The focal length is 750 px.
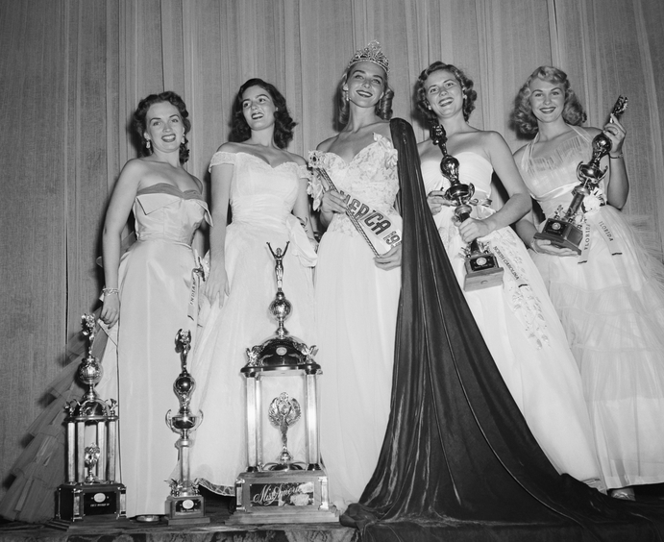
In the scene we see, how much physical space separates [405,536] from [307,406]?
574mm

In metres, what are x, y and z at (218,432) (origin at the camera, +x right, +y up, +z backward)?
(-0.41, -0.58, -2.71)

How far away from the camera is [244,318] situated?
2887 mm

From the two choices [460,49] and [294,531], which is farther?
[460,49]

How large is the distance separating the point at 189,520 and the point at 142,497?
27 centimetres

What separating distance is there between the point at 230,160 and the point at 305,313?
2.40 feet

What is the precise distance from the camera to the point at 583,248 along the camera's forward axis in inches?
120

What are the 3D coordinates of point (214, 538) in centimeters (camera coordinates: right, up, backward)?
(-35, -79, -222)

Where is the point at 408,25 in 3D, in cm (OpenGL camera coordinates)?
(44, 139, -429)

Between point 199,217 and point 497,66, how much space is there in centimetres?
202

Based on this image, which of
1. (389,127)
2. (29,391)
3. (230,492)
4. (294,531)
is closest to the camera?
(294,531)

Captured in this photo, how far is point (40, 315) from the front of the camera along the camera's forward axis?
3915mm

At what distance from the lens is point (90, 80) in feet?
13.9

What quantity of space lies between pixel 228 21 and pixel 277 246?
6.21 feet

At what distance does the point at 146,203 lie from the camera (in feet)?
10.0

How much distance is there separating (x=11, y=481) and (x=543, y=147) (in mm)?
2998

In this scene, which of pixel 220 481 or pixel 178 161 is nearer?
pixel 220 481

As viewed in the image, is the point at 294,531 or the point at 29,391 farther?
the point at 29,391

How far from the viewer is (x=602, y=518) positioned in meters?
2.22

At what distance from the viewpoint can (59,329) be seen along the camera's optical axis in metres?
3.92

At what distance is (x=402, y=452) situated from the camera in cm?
242

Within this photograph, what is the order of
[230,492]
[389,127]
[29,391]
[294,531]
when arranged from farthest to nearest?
[29,391], [389,127], [230,492], [294,531]

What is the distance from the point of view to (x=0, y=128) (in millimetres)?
4068
